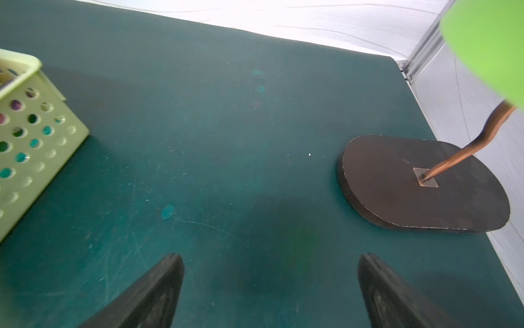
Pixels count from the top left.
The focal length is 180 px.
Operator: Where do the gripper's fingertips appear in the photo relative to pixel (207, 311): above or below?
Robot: above
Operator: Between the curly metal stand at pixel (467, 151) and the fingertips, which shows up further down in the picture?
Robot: the fingertips
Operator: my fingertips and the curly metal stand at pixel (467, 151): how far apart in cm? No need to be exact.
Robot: 23
